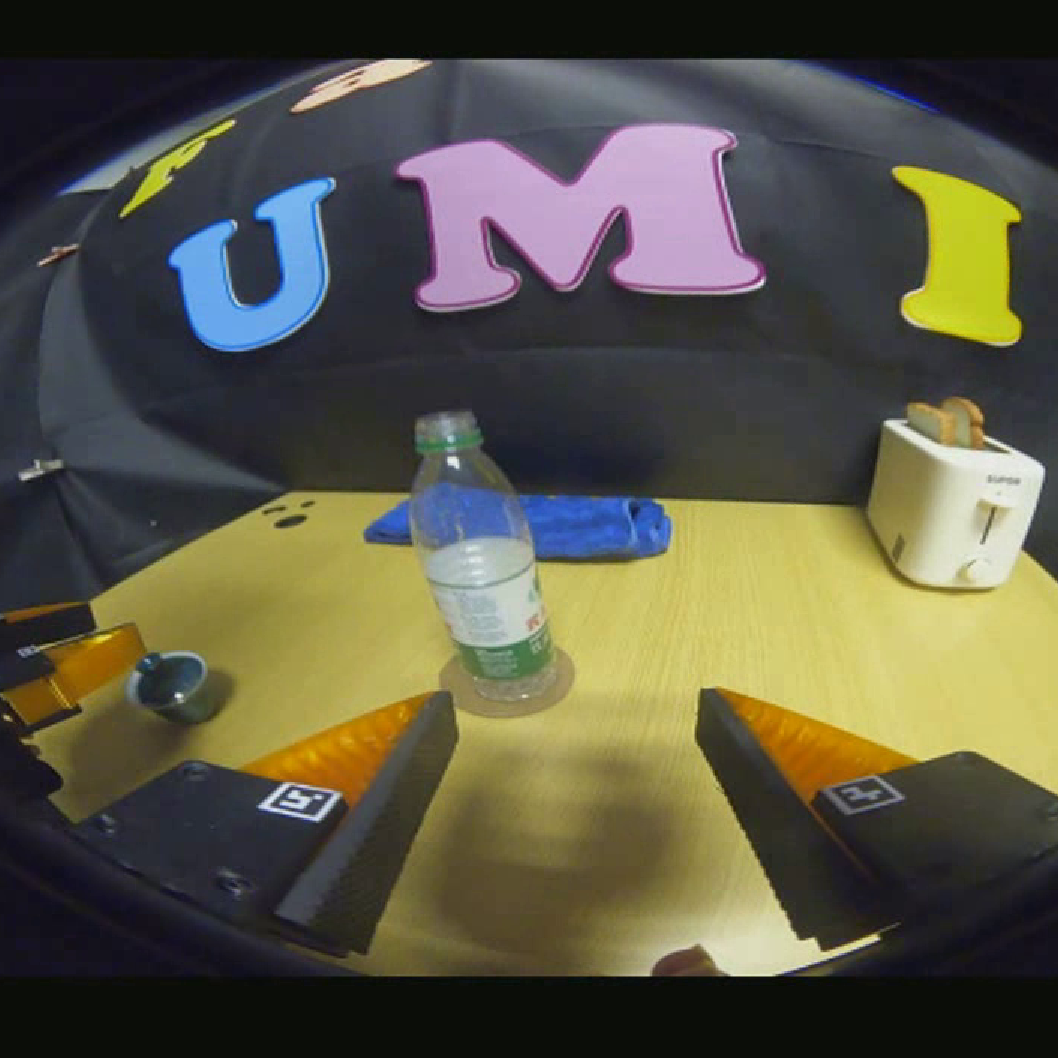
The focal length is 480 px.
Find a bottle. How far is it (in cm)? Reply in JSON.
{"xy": [465, 505], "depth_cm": 22.4}
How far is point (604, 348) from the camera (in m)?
0.473
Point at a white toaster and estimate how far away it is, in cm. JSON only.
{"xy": [950, 498], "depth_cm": 30.5}
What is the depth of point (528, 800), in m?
0.219
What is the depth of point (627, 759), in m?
0.242
